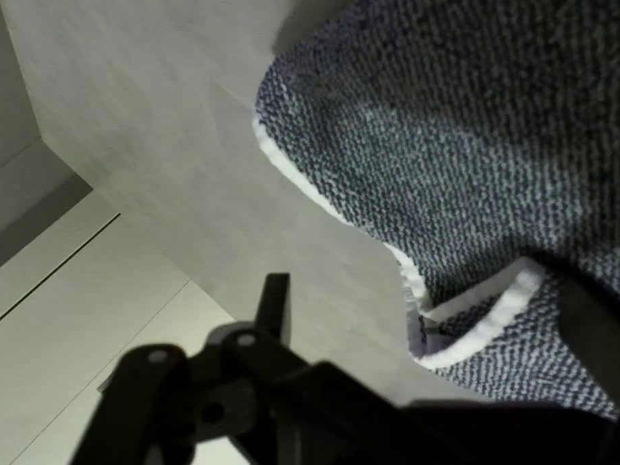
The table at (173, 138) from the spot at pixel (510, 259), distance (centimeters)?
Looks like 29.3 cm.
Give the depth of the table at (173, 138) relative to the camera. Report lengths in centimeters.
39.9 cm.
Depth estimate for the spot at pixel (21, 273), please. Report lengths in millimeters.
The camera is 1911 mm from the spot at pixel (21, 273).
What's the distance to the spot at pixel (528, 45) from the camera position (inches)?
Roughly 5.1 in.
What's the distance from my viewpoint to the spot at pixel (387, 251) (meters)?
The camera is 0.311 m from the spot at pixel (387, 251).
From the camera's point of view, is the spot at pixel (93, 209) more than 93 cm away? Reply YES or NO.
YES.
